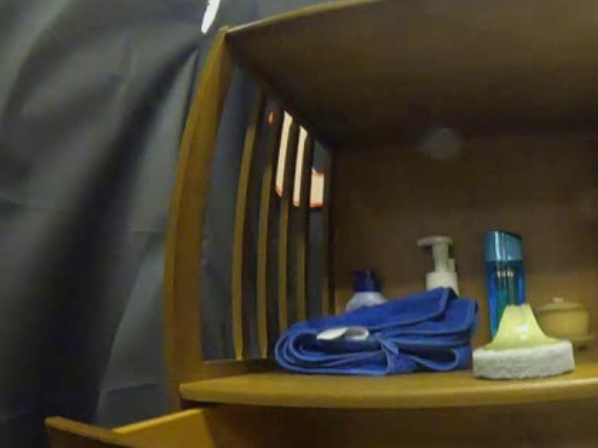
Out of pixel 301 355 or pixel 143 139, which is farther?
pixel 143 139

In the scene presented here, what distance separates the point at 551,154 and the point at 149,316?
0.94m

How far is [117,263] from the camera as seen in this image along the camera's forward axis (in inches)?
42.67

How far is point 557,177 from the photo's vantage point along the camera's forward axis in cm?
61.6

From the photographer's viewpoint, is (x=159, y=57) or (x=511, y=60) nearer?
(x=511, y=60)

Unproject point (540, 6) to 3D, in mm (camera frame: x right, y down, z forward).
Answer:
(200, -253, 367)

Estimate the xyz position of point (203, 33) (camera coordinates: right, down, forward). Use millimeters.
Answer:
(-421, -763, 1544)

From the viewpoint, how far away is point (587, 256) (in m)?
0.56

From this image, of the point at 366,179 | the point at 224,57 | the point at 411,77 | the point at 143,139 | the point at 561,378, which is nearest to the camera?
the point at 561,378

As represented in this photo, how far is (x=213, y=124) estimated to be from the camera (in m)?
0.47

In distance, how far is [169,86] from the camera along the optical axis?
138.5cm

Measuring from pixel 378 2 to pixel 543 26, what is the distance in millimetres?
170

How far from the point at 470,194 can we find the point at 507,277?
172 mm

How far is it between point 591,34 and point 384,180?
0.41 meters

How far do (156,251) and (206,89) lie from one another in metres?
0.78

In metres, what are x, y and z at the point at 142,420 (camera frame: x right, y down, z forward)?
(-0.409, 0.465, 0.953)

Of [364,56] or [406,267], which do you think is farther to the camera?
[406,267]

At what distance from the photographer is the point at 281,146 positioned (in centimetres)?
64.1

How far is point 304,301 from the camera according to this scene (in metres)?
0.62

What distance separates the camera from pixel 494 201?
64.7 cm

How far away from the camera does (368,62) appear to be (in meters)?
0.52

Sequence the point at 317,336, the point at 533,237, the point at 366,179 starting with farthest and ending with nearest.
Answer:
the point at 366,179 → the point at 533,237 → the point at 317,336

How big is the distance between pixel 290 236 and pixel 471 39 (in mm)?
347
